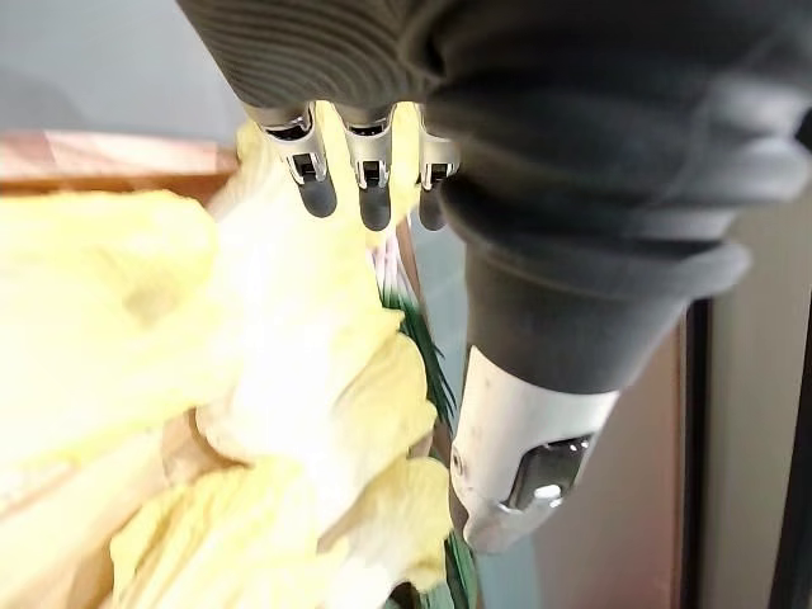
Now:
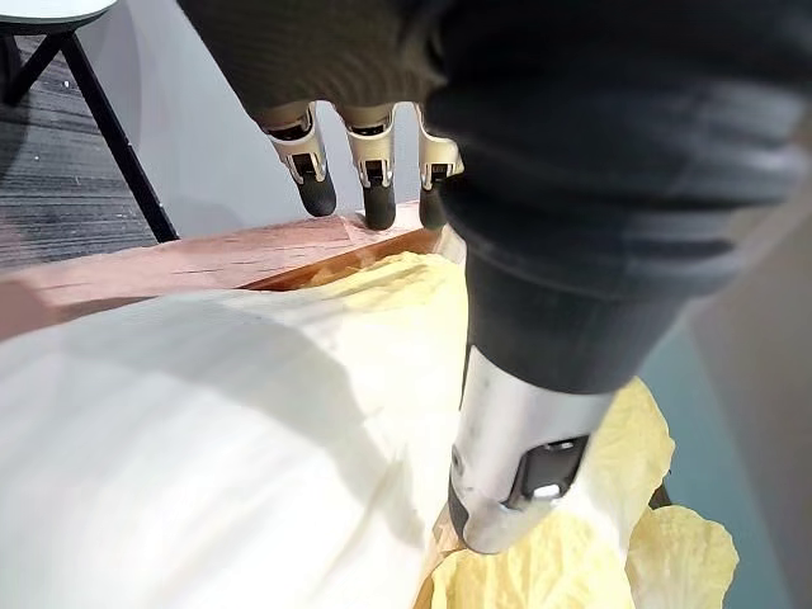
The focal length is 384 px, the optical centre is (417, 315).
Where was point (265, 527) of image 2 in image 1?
out of view
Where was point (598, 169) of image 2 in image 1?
on the gripper
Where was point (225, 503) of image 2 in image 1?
out of view
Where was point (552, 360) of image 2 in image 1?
on the gripper
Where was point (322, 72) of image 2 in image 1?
on the gripper
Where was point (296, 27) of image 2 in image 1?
on the gripper
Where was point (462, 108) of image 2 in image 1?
on the gripper
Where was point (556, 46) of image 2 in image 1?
on the gripper
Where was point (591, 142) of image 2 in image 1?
on the gripper
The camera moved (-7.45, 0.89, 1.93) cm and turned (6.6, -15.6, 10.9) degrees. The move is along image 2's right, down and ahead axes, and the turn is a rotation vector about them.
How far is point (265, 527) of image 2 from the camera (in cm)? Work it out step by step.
Same point in image 1: out of view, so can't triangulate
Depth by eye ≈ 10.2 cm
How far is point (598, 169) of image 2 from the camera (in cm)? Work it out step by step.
Same point in image 1: it moves with the camera, so can't triangulate
Depth by eye ≈ 4.6 cm
